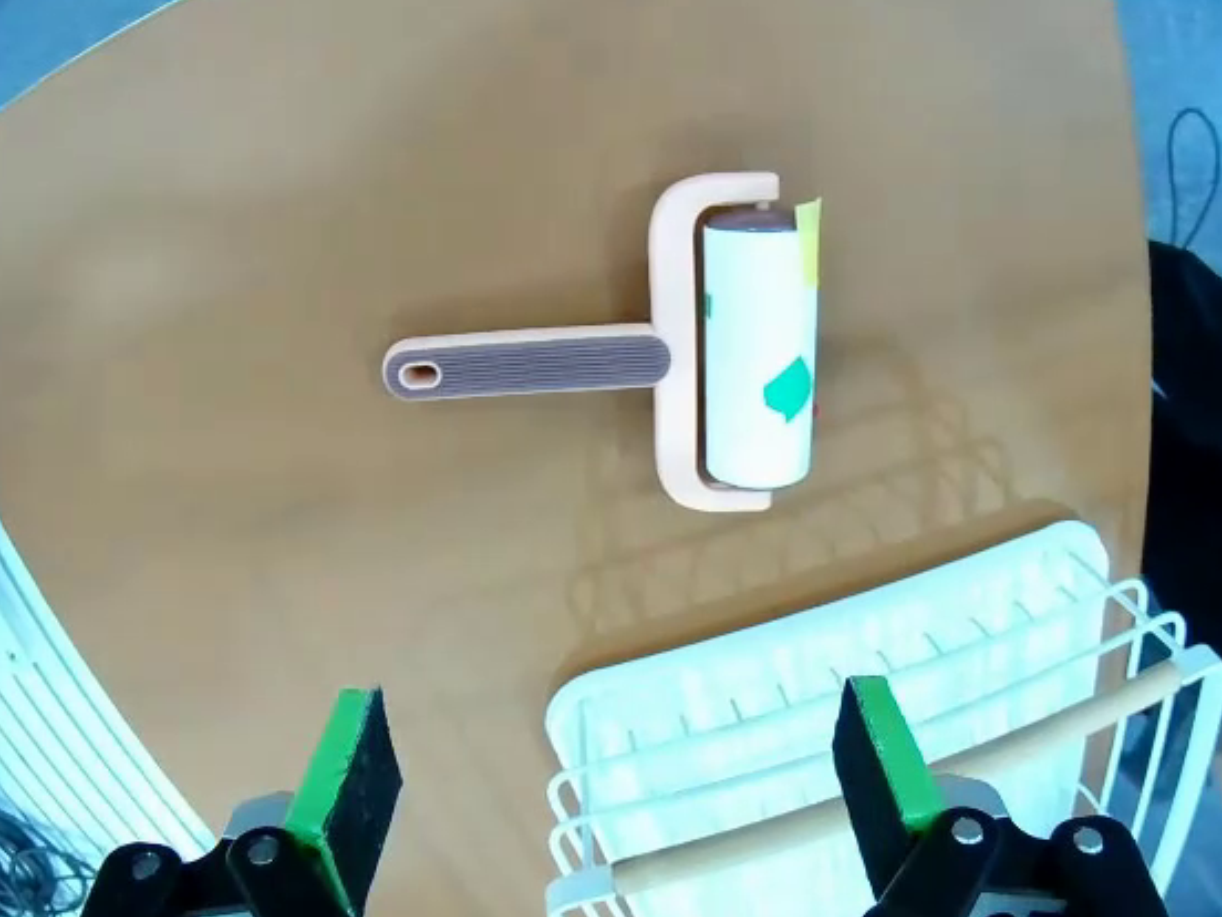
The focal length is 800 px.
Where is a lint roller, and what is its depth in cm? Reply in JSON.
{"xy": [760, 246], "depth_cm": 26.9}
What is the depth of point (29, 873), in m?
0.550
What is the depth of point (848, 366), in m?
0.335
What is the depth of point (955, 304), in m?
0.327
